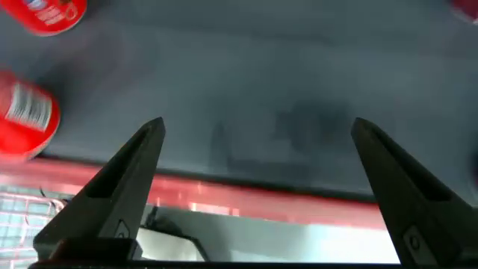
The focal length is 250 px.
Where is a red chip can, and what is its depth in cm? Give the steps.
Location: (28, 104)
Endpoints: (29, 83), (29, 158)
Apparent span = 158 − 83 = 75 px
True span ≈ 6.1 cm
Depth = focal length × true span / apparent span = 250 × 6.1 / 75 = 20.3 cm
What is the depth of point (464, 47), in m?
0.237
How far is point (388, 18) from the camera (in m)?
0.248
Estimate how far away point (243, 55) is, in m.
0.237
